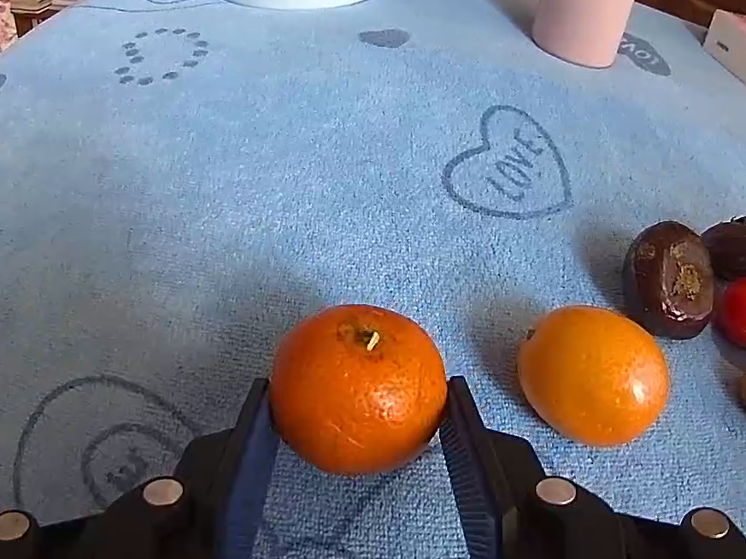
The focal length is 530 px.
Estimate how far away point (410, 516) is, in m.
0.119
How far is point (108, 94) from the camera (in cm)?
22.2
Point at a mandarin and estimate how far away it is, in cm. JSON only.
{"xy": [356, 378], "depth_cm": 9.9}
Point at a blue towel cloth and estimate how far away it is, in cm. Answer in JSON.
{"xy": [62, 289], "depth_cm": 15.1}
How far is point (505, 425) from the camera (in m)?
0.138
